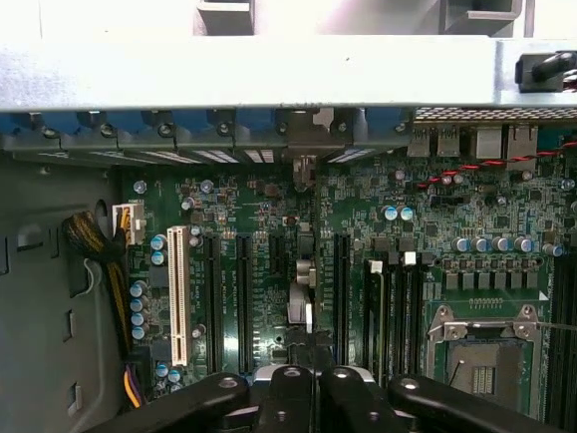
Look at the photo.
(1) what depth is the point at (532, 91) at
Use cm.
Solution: around 9.9 cm
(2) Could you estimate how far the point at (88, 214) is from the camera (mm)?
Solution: around 185 mm
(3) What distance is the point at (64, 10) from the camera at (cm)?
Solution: around 25.3 cm
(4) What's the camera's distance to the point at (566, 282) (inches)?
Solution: around 10.0 in
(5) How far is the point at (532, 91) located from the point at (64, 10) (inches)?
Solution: around 11.0 in
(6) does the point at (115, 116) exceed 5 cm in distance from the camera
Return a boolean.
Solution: true
